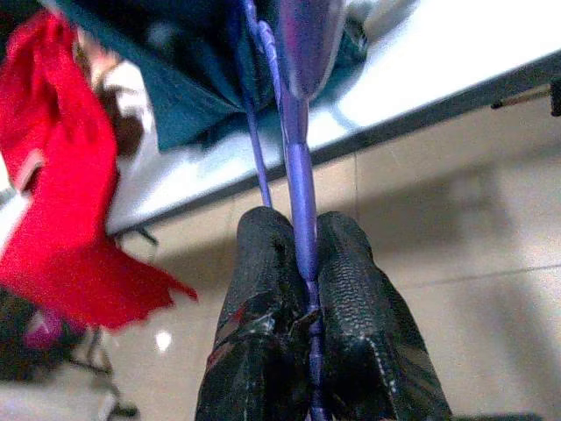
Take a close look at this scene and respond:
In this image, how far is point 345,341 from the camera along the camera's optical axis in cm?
5.6

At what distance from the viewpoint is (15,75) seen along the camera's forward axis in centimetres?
41.1

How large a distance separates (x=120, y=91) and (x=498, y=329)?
2.505ft

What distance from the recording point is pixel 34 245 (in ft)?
1.102

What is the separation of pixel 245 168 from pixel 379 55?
0.115 meters

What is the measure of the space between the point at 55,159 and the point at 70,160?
0.88 inches

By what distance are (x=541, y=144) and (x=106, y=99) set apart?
3.003 ft

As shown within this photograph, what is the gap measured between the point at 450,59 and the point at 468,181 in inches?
30.92

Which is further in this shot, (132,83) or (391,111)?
(132,83)

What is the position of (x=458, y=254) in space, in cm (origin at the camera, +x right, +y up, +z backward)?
(40.9, -11.1, -80.7)

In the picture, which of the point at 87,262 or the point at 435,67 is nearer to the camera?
the point at 435,67

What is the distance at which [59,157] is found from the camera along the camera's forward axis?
1.245 ft

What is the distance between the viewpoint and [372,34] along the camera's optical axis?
248 millimetres

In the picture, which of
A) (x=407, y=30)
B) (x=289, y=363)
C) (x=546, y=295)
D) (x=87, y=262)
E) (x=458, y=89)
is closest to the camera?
(x=289, y=363)

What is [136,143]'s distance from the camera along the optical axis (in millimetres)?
396

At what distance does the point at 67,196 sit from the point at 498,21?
1.239ft

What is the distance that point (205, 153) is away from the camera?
0.287 metres

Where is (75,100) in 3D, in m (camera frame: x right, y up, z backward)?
(-0.213, 0.110, -0.368)

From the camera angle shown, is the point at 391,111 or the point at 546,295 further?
the point at 546,295

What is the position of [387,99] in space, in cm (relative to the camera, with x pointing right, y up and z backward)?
(6.2, 6.1, -20.3)

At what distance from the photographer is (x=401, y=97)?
197 mm

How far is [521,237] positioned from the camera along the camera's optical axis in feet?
2.484

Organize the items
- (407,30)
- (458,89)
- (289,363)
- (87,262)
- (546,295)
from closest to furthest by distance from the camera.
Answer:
(289,363) < (458,89) < (407,30) < (87,262) < (546,295)
